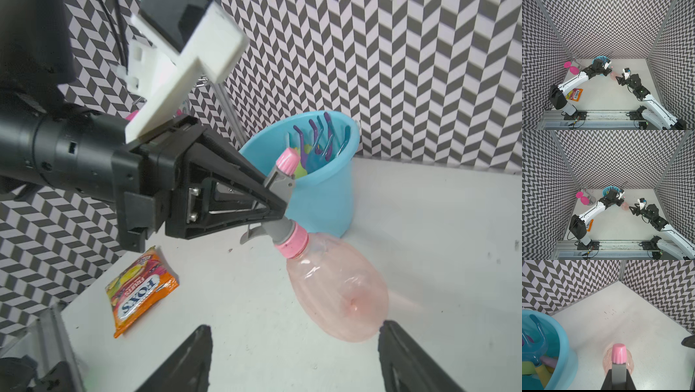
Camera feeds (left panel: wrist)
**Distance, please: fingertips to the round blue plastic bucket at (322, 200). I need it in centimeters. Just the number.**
26.5

